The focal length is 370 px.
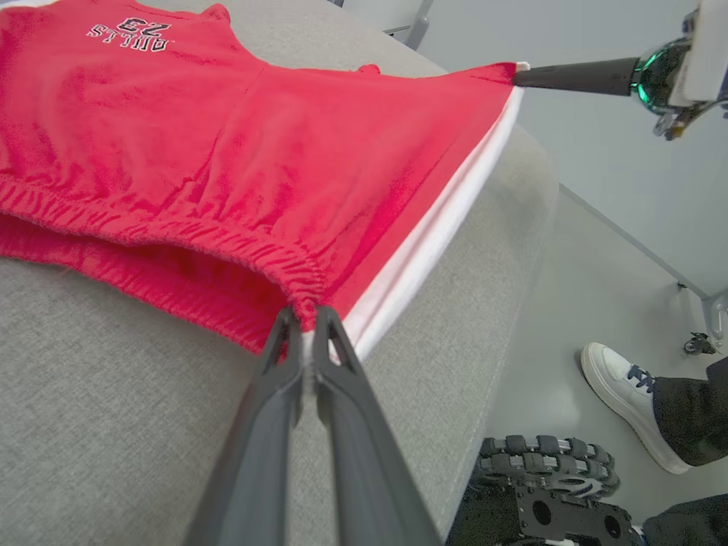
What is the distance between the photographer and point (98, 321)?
0.136 meters

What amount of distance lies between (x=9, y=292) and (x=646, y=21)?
4.468ft

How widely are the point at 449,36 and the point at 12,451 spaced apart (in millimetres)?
1428

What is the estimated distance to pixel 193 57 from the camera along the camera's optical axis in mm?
250

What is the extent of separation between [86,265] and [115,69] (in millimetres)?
146

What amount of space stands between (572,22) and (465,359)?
121.6cm

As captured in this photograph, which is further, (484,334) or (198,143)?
(484,334)

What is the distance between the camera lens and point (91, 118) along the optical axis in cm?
18.0

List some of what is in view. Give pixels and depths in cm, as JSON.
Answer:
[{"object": "shorts", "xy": [195, 151], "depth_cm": 19.2}]

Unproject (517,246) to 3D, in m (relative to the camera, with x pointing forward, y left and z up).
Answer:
(0.329, -0.127, 0.021)

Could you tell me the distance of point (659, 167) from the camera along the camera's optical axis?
113.8 centimetres

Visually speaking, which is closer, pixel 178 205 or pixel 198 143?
pixel 178 205

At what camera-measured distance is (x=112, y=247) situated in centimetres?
14.5

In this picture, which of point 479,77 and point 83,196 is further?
point 479,77

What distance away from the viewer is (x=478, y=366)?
0.225 metres

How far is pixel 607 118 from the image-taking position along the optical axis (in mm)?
1131

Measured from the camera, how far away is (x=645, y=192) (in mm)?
1166

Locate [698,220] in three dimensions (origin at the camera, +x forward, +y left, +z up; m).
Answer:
(1.140, -0.939, 0.148)
